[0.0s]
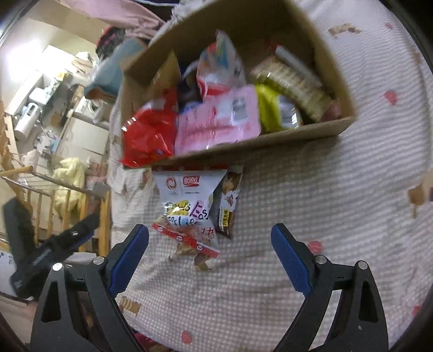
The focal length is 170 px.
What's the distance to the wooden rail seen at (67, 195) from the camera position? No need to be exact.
1.26 m

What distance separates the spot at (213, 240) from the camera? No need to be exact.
0.19 m

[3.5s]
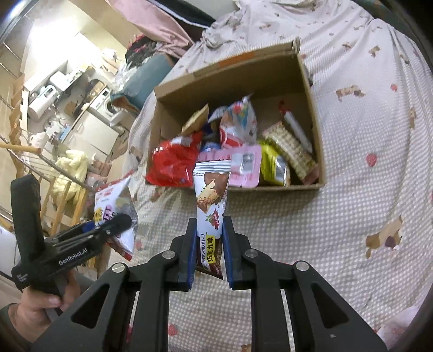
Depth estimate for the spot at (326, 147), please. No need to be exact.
0.22 m

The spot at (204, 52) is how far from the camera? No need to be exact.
0.74 m

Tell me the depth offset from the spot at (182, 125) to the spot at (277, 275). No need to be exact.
-0.31 m

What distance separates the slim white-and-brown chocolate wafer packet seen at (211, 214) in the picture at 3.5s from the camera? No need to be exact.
0.11 m

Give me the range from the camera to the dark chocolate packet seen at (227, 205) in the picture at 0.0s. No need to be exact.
0.19 m

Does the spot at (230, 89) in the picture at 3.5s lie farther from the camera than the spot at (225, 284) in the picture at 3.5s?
yes

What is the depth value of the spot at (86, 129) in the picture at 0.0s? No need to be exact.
2.00 m

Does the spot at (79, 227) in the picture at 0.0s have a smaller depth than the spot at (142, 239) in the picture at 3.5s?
yes

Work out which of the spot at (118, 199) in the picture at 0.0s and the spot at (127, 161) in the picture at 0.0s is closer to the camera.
the spot at (127, 161) in the picture at 0.0s

